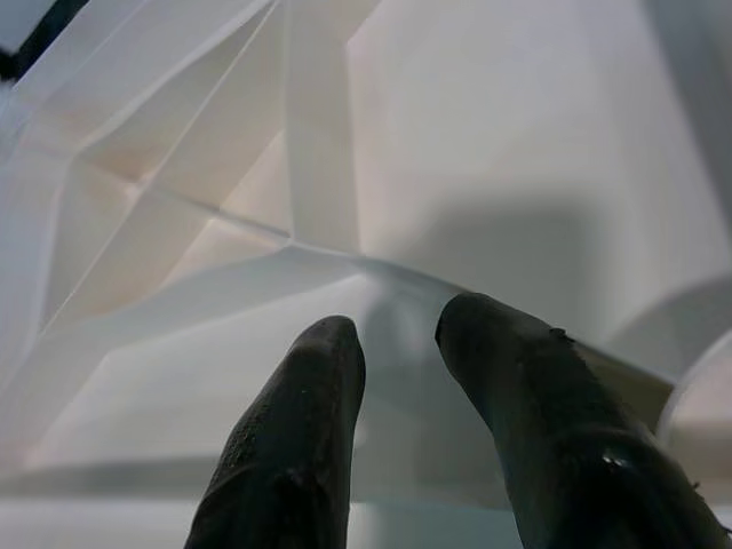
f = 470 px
The spot at pixel column 463, row 190 is at a depth of 13.9 cm.
The camera is separated from the spot at pixel column 604, row 215 by 11.2 cm.
The spot at pixel column 621, row 45 and the spot at pixel column 510, row 342 differ in depth, and the closer of them is the spot at pixel column 510, row 342.
Judging by eye, the spot at pixel column 525, row 18 is 14.4 cm from the camera.
In terms of distance to the camera, between the spot at pixel column 235, row 432 and the spot at pixel column 603, row 253 the larger belongs to the spot at pixel column 603, row 253.
